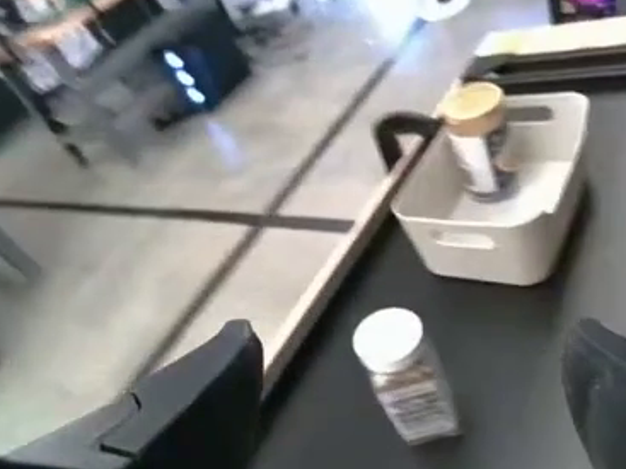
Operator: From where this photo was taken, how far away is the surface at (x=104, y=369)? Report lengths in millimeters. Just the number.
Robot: 2132
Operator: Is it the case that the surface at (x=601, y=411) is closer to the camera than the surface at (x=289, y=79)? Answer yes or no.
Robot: yes
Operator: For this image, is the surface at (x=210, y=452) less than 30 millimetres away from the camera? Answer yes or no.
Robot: no
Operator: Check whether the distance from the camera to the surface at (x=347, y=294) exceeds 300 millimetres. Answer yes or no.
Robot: yes
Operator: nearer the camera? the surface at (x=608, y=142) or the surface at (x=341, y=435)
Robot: surface at (x=341, y=435)
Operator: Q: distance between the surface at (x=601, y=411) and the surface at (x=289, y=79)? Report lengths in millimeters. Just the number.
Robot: 3591
